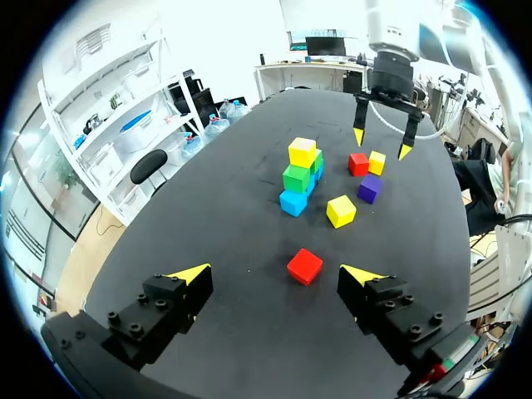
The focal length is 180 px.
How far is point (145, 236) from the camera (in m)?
0.288
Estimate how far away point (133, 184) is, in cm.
119.8
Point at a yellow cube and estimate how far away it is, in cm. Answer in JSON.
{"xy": [341, 208], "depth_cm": 22.7}
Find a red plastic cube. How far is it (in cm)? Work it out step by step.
Position in the image: (305, 265)
Opposite edges: (293, 257), (316, 275)
Span in the image = √((316 − 293)² + (275 − 257)²) = 29 px
Physical span ≈ 3.3 cm
Distance from the camera = focal length × physical span ÷ span in the image = 180 × 3.3 ÷ 29 = 20.5 cm
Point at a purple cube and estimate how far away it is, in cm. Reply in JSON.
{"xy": [370, 187], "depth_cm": 24.0}
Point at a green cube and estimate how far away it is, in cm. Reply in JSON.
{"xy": [296, 178], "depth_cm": 23.6}
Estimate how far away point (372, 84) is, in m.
0.187
